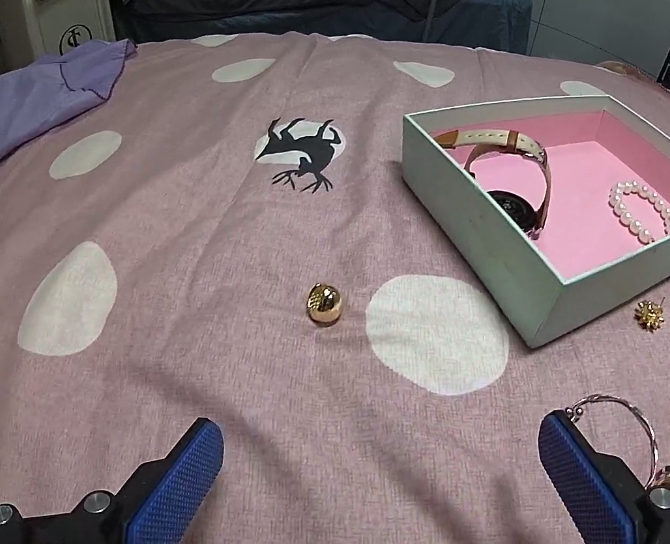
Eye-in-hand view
The actual distance between pixel (196, 242) and pixel (359, 384) is close to 0.12m.
Looking through the camera, pixel (359, 384) is about 0.16m away.
Measured from the camera, pixel (189, 245) is 0.21m away.
Relative to the camera, pixel (356, 202) sits at a depth of 0.24m.
The direct distance between pixel (356, 202) and pixel (77, 202) works out to 0.20m.
The camera is separated from pixel (472, 235) by 0.19m.
